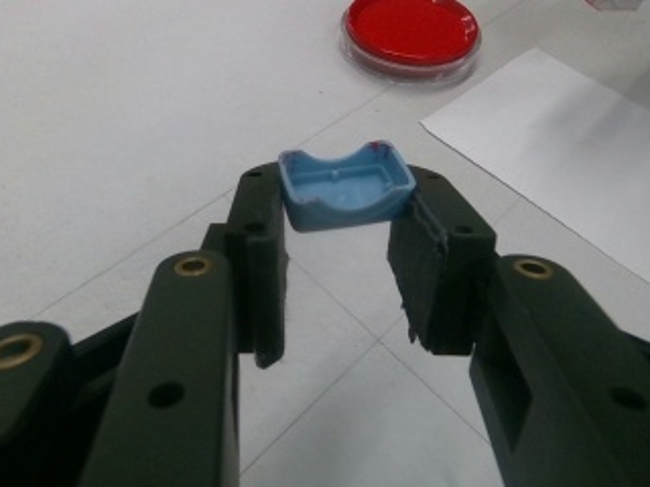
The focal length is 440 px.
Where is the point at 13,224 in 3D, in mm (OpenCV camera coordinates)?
(-131, -8, 179)

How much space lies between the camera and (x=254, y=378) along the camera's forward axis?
151 millimetres

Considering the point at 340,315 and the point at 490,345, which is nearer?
the point at 490,345

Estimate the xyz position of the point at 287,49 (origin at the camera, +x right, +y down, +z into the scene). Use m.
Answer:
(-0.022, -0.114, 0.258)

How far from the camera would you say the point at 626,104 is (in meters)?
0.245

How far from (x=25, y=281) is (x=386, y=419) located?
144 millimetres

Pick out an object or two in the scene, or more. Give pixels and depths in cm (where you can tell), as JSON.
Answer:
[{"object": "red dish", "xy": [411, 31], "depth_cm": 25.1}, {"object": "small blue cap", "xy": [346, 187]}]

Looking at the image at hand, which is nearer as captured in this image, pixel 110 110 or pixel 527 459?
pixel 527 459

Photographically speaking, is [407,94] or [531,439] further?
[407,94]

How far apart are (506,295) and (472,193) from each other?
137mm

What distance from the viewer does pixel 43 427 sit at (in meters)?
0.054

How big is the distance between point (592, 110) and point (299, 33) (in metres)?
0.171

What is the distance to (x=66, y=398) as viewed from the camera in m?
0.060

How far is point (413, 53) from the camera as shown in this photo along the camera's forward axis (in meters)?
0.238

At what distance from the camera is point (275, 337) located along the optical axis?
86 mm

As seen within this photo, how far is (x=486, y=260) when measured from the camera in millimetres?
85

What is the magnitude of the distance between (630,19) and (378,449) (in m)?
0.320

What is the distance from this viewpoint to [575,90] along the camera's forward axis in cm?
25.0
